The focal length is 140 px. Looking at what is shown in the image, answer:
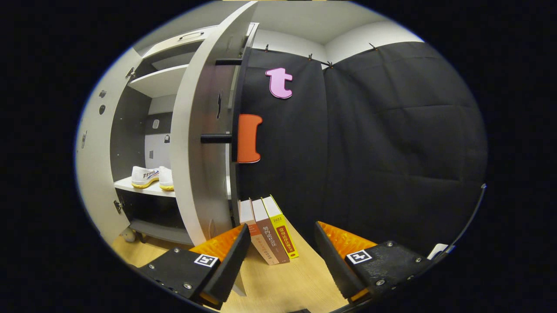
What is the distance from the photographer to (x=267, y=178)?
2.825 ft

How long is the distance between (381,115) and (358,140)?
239mm

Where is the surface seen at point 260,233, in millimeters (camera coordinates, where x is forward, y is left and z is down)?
(366, 58, 254)

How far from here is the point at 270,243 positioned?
1.275 ft

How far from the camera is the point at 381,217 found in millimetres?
597

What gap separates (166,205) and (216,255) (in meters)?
0.737

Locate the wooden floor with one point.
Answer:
(278, 287)

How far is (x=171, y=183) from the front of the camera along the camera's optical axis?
0.304m

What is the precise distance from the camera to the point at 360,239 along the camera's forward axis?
89mm

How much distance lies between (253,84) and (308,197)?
3.128 ft

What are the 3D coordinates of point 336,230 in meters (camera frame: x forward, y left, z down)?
(0.117, -0.058, 0.082)

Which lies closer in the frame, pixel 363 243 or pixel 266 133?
pixel 363 243

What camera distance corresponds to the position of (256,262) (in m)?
0.427

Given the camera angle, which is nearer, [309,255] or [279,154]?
[309,255]

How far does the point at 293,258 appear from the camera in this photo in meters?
0.454

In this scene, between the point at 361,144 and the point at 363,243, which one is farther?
the point at 361,144

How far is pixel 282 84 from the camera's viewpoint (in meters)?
0.820

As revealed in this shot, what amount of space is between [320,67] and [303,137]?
74.8 centimetres
